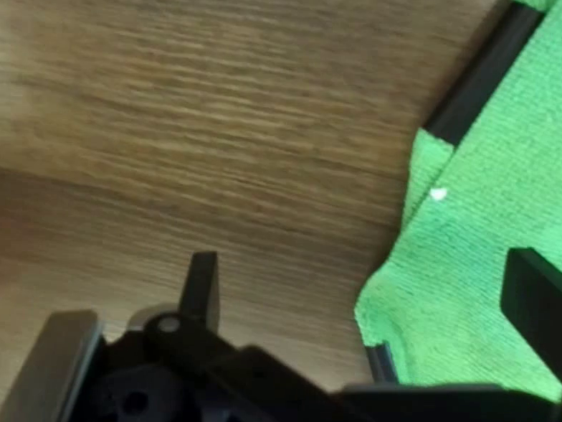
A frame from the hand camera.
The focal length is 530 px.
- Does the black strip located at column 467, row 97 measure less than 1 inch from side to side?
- yep
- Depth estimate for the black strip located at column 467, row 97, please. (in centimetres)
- 18.7 centimetres from the camera.
